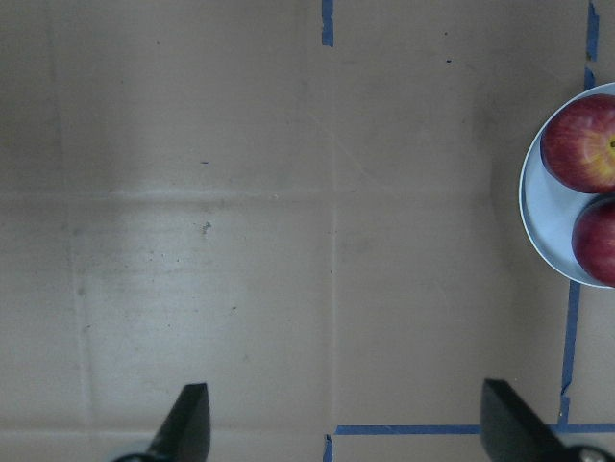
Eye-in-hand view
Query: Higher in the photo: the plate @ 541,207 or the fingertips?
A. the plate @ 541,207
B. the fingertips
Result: A
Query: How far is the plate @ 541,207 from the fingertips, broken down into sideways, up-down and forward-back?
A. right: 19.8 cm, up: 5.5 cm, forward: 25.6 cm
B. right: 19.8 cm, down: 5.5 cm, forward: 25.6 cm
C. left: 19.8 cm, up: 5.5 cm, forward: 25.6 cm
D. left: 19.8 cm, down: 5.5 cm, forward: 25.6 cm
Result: A
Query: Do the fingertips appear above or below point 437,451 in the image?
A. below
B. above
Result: B
